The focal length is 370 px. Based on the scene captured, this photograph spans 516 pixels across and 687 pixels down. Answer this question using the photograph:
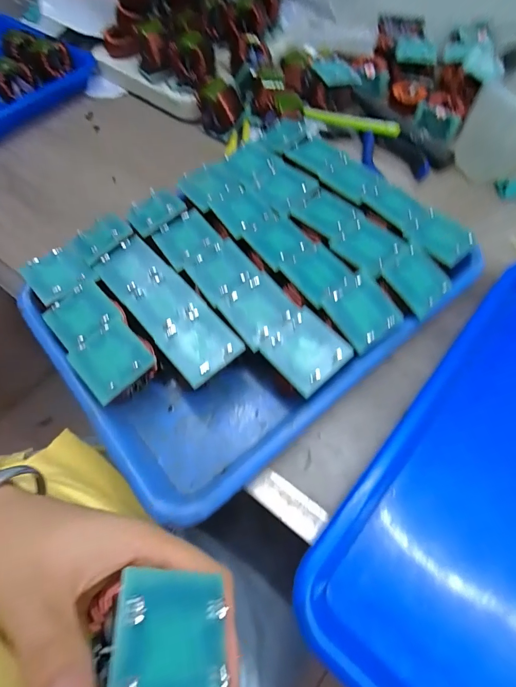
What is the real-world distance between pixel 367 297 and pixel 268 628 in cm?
29.9

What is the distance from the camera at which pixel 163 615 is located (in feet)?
0.43

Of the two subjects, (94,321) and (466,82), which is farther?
(466,82)

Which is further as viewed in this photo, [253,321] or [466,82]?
[466,82]

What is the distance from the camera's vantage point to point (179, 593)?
139mm

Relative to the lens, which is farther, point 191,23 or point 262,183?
point 191,23

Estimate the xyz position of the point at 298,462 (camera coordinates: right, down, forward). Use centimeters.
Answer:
(2.9, 8.5, 26.6)

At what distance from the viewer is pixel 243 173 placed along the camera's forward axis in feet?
1.12

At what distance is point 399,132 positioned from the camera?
0.42 m

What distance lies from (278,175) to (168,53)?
219mm

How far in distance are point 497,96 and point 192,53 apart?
1.048 feet

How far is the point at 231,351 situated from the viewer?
9.99 inches

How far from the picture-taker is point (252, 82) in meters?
0.45

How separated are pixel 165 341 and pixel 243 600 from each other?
0.25 meters

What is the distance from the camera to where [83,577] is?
0.473 feet

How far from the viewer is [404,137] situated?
0.42 m

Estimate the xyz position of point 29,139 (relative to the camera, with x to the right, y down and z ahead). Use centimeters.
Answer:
(-28.6, -25.6, 46.7)

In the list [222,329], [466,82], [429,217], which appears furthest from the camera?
[466,82]

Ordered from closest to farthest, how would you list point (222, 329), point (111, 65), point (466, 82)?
point (222, 329), point (466, 82), point (111, 65)

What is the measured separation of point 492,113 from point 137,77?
413 mm

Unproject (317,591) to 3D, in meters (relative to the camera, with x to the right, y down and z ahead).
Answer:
(0.033, 0.138, 0.207)

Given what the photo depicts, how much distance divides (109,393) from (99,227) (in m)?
0.15

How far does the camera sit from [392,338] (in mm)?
272
